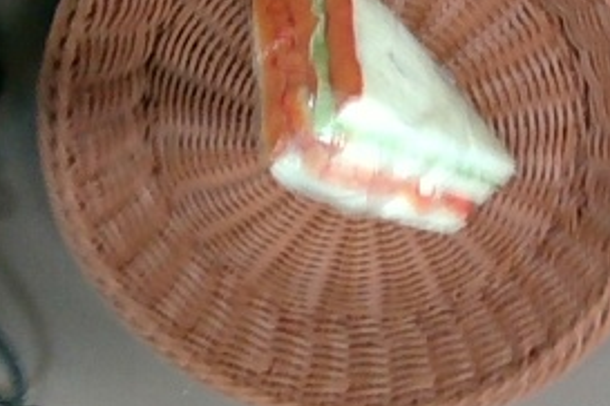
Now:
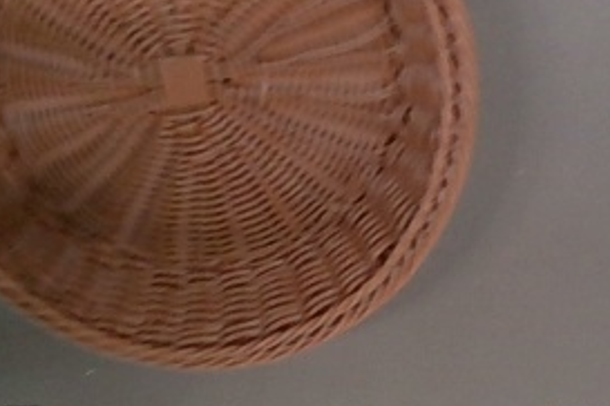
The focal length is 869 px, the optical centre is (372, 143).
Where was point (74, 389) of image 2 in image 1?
[168, 403]
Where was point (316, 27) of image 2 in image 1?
[507, 103]
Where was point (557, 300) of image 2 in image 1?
out of view
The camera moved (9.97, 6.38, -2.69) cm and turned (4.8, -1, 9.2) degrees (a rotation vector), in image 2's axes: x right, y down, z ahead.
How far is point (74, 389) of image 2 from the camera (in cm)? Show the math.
In image 1: (168, 403)
Lens distortion: small
With the camera's turn undone = (168, 403) rotated by (-4.8, 1, -9.2) degrees = (229, 512)
Shift in x = 229 - 74 = 155 px
Pixels from centre = 229 - 372 = -143 px
Depth = (focal length * move right - pixels from centre * move ahead) / shift = (869 * 9.97 - (-143) * (-2.69)) / 155 = (8663.93 - 384.67) / 155 = 8279.26 / 155 = 53.4 cm
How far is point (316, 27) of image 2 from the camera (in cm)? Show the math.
In image 1: (507, 103)
Lens distortion: small
With the camera's turn undone = (507, 103) rotated by (-4.8, 1, -9.2) degrees = (520, 153)
Shift in x = 520 - 316 = 204 px
Pixels from centre = 520 - 372 = 148 px
Depth = (focal length * move right - pixels from centre * move ahead) / shift = (869 * 9.97 - 148 * (-2.69)) / 204 = (8663.93 - (-398.12)) / 204 = 9062.05 / 204 = 44.4 cm
